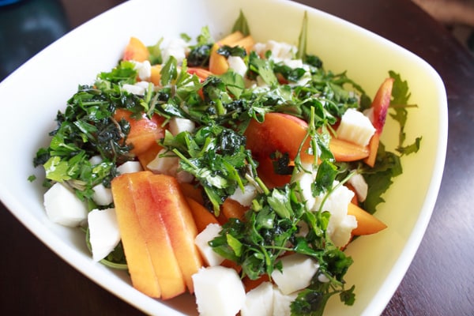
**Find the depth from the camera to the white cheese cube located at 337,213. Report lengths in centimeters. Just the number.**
31.2

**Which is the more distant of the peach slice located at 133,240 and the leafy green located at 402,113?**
leafy green

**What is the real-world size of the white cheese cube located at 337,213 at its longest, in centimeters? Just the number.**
3.2

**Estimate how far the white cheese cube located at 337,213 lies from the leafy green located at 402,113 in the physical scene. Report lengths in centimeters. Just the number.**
9.7

